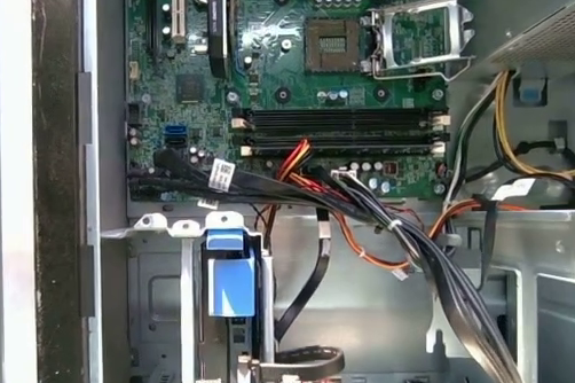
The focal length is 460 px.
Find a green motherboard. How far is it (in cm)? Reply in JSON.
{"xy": [289, 78], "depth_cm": 34.8}
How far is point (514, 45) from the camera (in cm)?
28.4
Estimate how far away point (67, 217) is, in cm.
19.4
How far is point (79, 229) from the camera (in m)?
0.197
